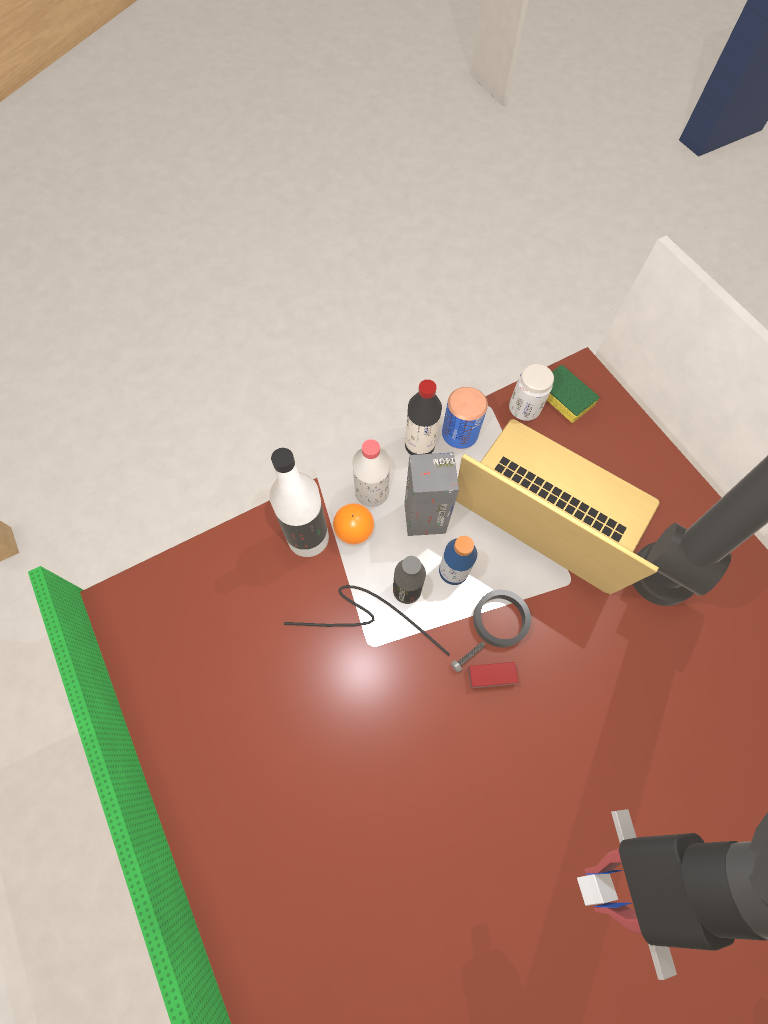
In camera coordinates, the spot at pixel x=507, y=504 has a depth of 90.1 centimetres.
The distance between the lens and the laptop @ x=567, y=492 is 104.3 centimetres.
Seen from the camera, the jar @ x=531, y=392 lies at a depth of 103.9 centimetres.
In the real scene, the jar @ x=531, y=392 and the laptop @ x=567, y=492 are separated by 20.2 centimetres, point to point.
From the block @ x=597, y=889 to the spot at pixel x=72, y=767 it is 168.1 centimetres.
